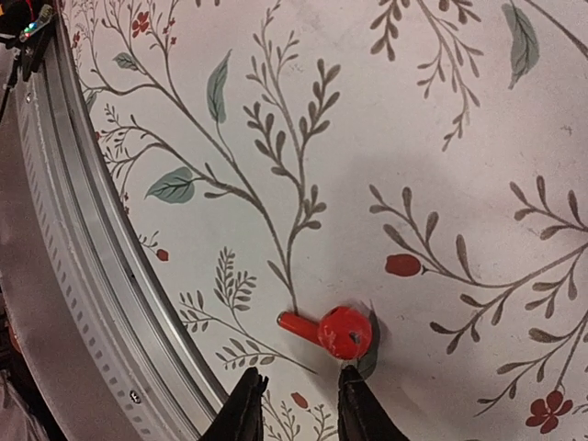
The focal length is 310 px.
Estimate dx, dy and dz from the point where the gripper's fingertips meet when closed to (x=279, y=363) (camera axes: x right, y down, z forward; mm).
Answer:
(-7, 4, 19)

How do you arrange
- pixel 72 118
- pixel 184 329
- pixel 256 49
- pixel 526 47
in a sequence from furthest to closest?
pixel 72 118
pixel 184 329
pixel 256 49
pixel 526 47

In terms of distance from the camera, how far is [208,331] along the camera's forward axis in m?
0.13

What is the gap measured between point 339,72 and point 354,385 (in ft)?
0.30

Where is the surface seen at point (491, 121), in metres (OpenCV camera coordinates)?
(0.053, -0.026, 0.071)

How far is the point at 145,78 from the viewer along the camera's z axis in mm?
129

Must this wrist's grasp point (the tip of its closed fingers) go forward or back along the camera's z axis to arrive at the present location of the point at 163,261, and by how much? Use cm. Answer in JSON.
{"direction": "forward", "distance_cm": 4.2}

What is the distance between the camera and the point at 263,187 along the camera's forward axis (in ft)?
0.35

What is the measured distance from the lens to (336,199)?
3.73 inches

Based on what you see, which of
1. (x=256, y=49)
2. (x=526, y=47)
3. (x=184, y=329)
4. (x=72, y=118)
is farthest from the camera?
(x=72, y=118)

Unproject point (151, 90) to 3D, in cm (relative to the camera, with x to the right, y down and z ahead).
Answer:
(-6.7, -6.0, 12.8)

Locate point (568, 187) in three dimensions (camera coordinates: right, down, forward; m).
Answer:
(0.075, -0.008, 0.063)

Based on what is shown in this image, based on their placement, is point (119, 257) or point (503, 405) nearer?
point (503, 405)

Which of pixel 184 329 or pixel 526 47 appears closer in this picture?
pixel 526 47

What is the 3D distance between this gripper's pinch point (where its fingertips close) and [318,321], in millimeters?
21

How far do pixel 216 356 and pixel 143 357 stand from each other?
66mm

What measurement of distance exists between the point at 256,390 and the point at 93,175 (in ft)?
0.50

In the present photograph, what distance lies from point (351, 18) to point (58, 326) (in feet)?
1.08

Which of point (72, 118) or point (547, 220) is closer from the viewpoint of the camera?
point (547, 220)

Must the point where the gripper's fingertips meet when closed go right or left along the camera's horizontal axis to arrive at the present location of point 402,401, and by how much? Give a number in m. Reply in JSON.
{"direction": "right", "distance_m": 0.036}

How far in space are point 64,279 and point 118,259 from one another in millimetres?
96

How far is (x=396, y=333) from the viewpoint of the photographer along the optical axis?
0.298 feet

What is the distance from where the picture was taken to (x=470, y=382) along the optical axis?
8.1 centimetres

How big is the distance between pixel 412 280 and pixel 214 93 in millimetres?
96

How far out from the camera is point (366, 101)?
0.09 metres

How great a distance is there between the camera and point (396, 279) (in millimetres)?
89

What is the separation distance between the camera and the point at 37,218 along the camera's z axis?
0.712 ft
